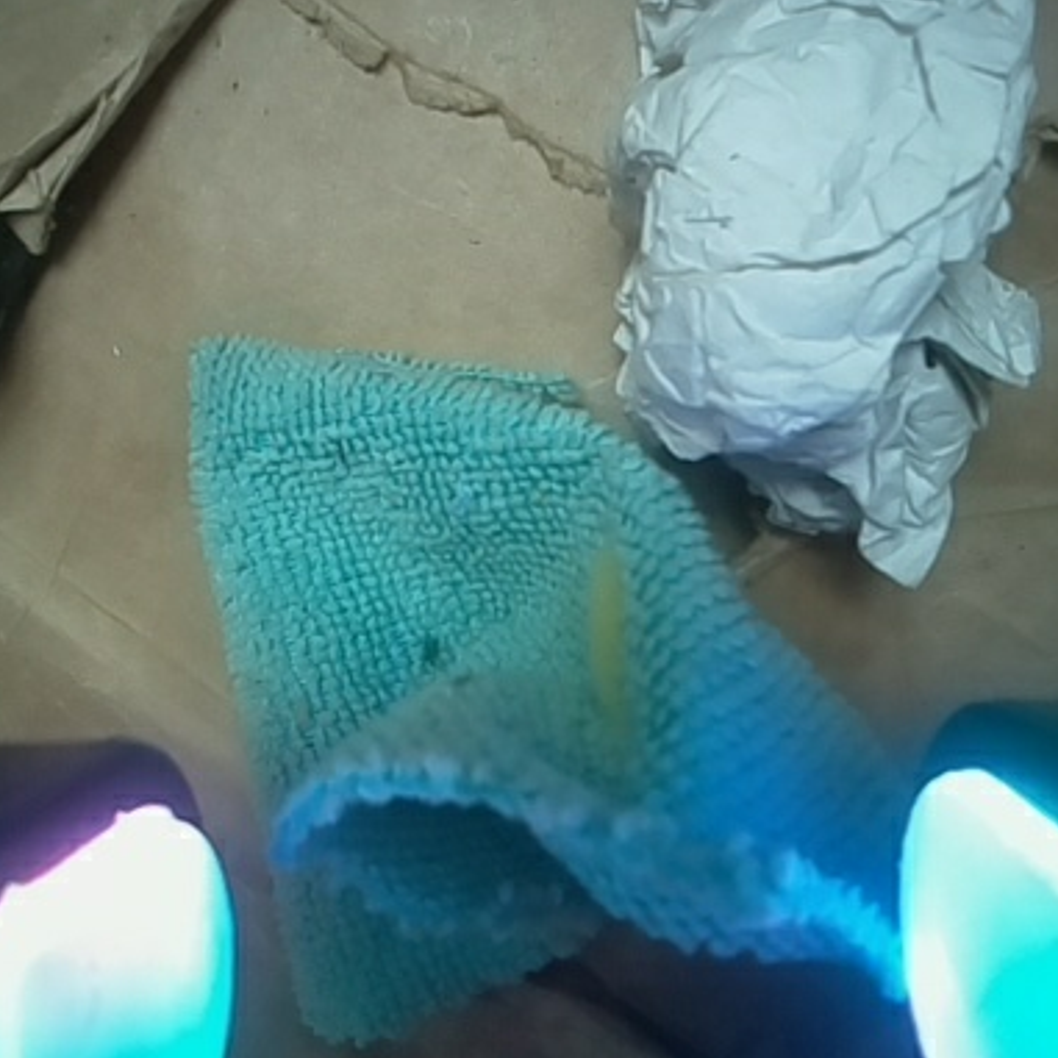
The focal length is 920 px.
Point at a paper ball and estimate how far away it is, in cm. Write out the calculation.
Position in the image: (834, 187)
Opposite edges: (635, 245), (991, 240)
Size in the image = √((991 - 635)² + (245 - 240)²) = 356 px
True size ≈ 2.8 cm
Distance from the camera = focal length × true size / size in the image = 920 × 2.8 / 356 = 7.2 cm
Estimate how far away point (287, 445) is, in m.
0.122
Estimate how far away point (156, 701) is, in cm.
13.7
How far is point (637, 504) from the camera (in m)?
0.110
